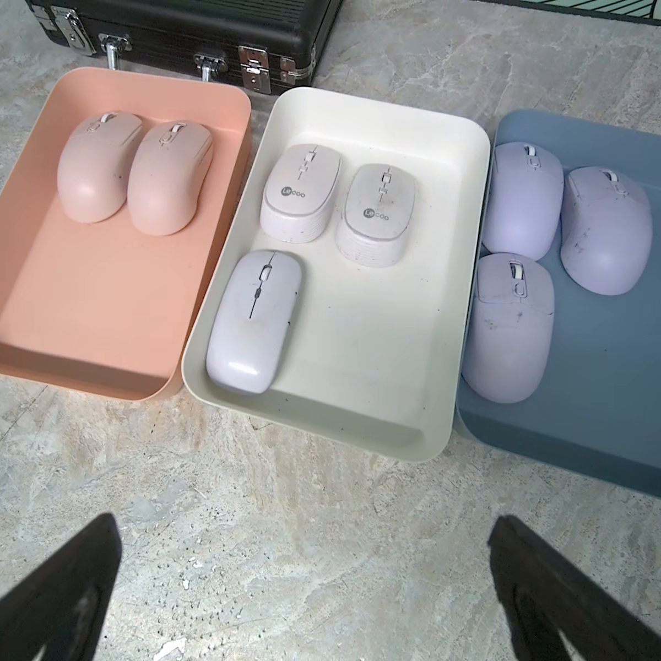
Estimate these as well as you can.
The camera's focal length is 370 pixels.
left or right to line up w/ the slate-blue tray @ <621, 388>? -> right
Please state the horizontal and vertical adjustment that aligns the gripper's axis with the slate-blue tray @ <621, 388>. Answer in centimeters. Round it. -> 25 to the right and 8 down
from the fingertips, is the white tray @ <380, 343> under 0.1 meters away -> no
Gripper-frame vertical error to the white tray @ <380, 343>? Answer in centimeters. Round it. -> 6 down
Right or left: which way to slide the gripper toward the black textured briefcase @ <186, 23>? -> left
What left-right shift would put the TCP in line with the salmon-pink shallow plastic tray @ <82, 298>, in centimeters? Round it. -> 19 to the left
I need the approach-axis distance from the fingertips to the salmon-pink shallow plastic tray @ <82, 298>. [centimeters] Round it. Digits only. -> 24
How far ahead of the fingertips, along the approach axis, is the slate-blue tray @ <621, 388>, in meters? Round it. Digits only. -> 0.18
